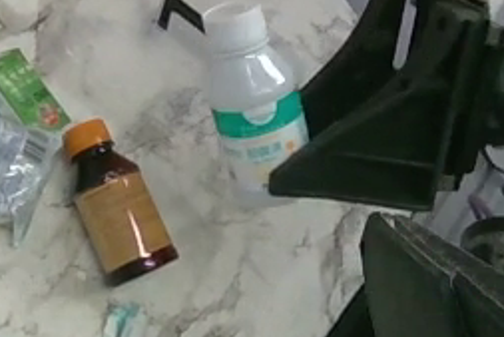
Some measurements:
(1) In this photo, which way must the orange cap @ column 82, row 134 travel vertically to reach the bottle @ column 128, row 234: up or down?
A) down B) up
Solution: A)
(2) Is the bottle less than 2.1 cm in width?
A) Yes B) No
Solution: B)
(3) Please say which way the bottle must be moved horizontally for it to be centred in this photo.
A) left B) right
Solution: B)
